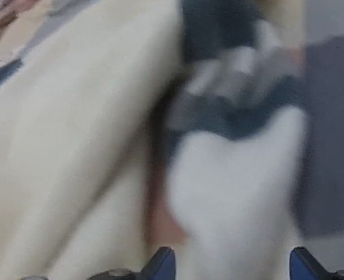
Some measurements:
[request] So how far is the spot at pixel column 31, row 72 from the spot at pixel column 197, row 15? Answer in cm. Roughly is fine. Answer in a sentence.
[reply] A straight line from the spot at pixel column 31, row 72 to the spot at pixel column 197, row 15 would be 32 cm long.
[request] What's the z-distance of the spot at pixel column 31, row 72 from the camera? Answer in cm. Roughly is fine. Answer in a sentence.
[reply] The spot at pixel column 31, row 72 is at a depth of 53 cm.
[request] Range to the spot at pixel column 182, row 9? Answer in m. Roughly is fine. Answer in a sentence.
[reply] In camera coordinates, the spot at pixel column 182, row 9 has a depth of 0.30 m.
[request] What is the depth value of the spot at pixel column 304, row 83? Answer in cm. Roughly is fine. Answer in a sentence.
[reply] Measured from the camera, the spot at pixel column 304, row 83 is 31 cm away.
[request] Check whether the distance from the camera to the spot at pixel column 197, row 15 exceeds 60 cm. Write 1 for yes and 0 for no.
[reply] 0
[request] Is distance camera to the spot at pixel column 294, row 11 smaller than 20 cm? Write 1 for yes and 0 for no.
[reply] 0
